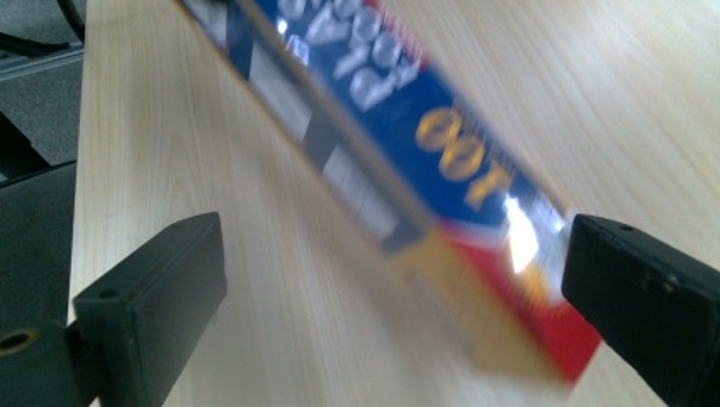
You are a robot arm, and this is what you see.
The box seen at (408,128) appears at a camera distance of 14.1 centimetres.
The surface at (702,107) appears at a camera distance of 25.9 centimetres.
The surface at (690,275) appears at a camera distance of 6.6 centimetres.
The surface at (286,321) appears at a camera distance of 20.8 centimetres.
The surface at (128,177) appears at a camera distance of 25.3 centimetres.
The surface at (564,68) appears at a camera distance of 27.9 centimetres.
